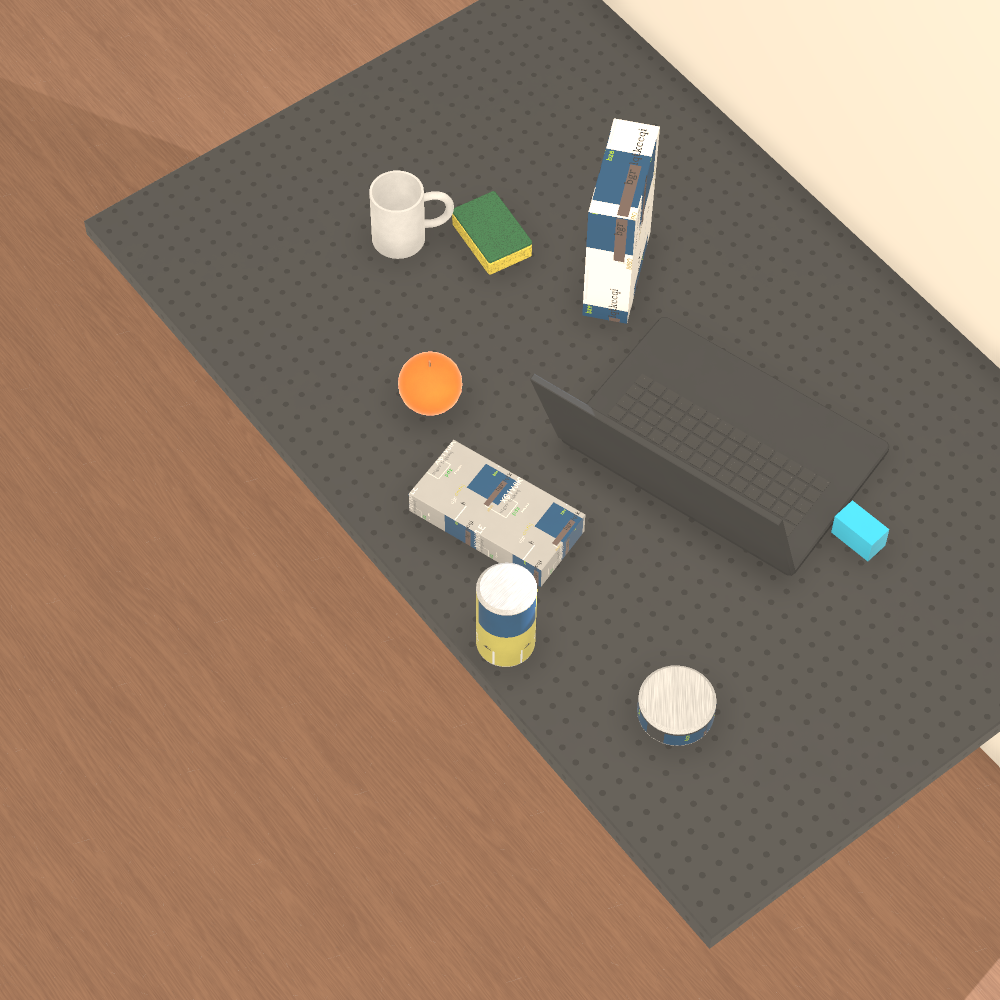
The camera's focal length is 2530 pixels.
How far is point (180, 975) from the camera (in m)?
3.409
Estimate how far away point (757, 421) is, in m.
2.973
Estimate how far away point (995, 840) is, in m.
3.527
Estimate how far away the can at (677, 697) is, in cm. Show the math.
Actual size ~ 9.0 cm
Opposite edges: (670, 744), (683, 666)
Size in the image = sqrt((683 - 670)**2 + (744 - 666)**2) = 79 px
Depth = focal length * actual size / size in the image = 2530 * 9.0 / 79 = 288.2 cm
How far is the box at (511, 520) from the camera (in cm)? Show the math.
Actual size ~ 18.9 cm
Opposite edges: (426, 472), (566, 552)
Size in the image = sqrt((566 - 426)**2 + (552 - 472)**2) = 161 px
Depth = focal length * actual size / size in the image = 2530 * 18.9 / 161 = 297.0 cm
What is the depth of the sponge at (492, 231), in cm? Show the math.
Actual size ~ 6.8 cm
Opposite edges: (470, 248), (513, 216)
Size in the image = sqrt((513 - 470)**2 + (248 - 216)**2) = 54 px
Depth = focal length * actual size / size in the image = 2530 * 6.8 / 54 = 318.6 cm
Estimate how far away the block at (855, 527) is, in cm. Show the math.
Actual size ~ 6.3 cm
Opposite edges: (838, 513), (881, 548)
Size in the image = sqrt((881 - 838)**2 + (548 - 513)**2) = 55 px
Depth = focal length * actual size / size in the image = 2530 * 6.3 / 55 = 289.8 cm
